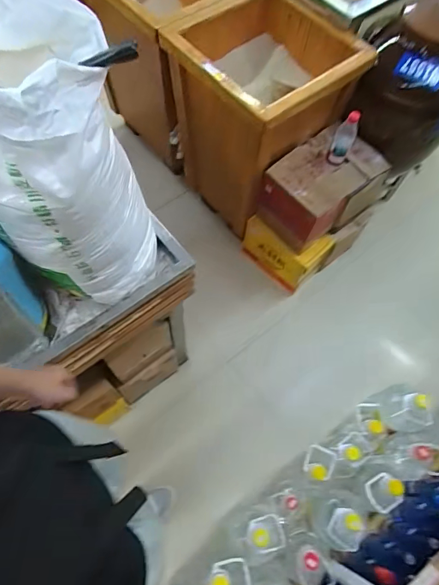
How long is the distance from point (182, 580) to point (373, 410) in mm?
824

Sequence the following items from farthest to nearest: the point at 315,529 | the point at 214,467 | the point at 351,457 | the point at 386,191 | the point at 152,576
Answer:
1. the point at 386,191
2. the point at 214,467
3. the point at 351,457
4. the point at 315,529
5. the point at 152,576

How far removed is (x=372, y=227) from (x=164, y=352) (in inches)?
54.79

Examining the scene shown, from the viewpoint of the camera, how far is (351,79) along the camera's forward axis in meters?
1.296

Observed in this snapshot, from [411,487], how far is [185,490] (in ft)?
2.480

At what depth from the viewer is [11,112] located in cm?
46.1

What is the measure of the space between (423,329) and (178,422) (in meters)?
1.293

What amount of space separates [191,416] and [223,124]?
1077mm

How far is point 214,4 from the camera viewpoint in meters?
1.400

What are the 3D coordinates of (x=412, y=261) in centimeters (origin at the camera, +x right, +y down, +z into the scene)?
(102.1, -16.3, 209.6)

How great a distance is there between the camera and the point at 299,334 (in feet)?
5.646

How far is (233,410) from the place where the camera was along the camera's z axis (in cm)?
157.8

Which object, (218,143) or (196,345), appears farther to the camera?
(196,345)

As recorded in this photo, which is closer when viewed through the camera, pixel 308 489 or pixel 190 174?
pixel 308 489

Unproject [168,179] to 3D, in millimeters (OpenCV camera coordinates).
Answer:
(-258, -572, 2001)

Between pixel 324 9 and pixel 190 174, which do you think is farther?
pixel 190 174

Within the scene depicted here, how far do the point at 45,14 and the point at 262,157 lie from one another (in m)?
0.899

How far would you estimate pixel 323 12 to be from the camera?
1363 mm

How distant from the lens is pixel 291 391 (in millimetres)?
1615

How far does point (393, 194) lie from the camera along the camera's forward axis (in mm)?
2080

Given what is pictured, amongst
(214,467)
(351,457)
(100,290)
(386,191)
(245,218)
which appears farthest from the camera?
(386,191)

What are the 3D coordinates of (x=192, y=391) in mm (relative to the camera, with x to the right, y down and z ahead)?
(-109, 401, 1605)

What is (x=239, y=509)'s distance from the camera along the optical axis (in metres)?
1.308
